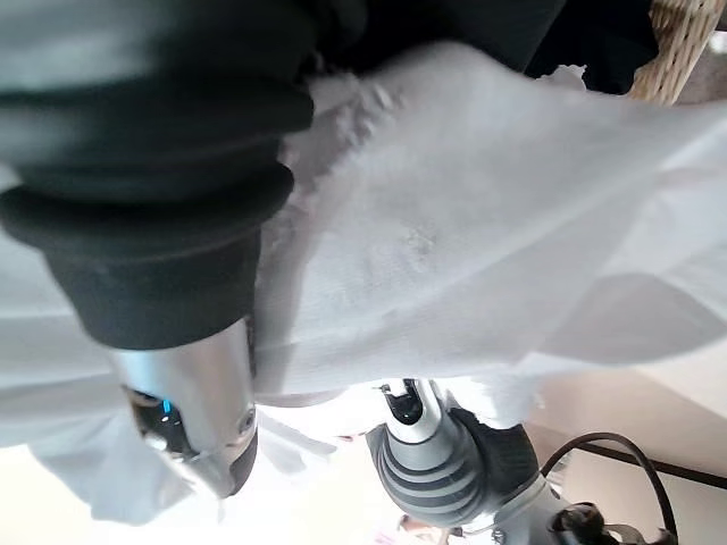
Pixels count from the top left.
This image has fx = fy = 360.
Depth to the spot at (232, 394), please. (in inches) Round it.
4
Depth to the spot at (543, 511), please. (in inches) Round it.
8
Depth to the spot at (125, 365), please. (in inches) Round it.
3
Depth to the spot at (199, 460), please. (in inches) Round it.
4
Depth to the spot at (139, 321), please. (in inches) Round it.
3
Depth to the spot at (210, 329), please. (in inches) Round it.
3
